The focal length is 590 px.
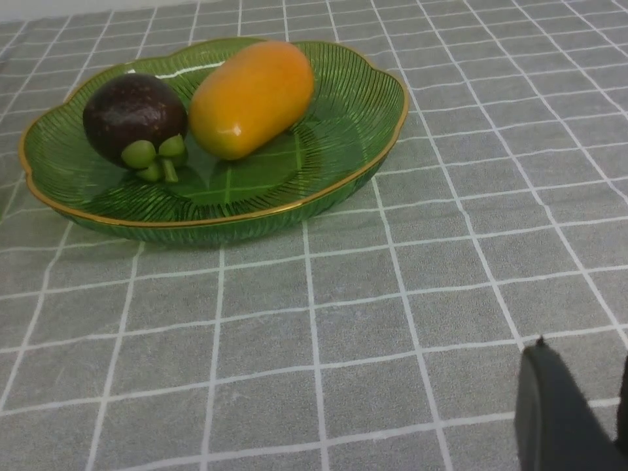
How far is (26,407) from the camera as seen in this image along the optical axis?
0.278m

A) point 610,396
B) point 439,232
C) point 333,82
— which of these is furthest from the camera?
point 333,82

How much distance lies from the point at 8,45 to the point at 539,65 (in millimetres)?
533

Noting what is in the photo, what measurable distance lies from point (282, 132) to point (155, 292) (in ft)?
0.573

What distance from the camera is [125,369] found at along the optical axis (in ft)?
0.947

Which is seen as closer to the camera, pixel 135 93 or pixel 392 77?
pixel 135 93

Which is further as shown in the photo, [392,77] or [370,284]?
[392,77]

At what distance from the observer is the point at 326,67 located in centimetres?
46.6

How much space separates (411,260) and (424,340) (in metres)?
0.058

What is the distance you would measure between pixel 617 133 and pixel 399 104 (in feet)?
0.511

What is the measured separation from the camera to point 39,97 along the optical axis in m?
0.540

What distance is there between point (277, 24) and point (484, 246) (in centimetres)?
39.9

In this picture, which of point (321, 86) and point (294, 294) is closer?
point (294, 294)

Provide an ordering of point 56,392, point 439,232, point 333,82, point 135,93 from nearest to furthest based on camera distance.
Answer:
point 56,392 → point 439,232 → point 135,93 → point 333,82

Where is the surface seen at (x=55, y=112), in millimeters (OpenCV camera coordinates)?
(-177, -84, 425)

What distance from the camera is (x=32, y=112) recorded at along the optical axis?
517 millimetres

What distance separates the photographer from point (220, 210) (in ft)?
1.244

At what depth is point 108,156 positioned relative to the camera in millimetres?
392

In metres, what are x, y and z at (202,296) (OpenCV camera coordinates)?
(-0.059, 0.032, 0.322)

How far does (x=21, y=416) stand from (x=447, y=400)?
0.189 metres

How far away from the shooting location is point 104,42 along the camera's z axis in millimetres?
631

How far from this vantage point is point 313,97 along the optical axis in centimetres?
46.6

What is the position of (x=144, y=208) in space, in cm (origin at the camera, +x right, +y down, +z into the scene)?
(-10.8, -1.7, 38.8)
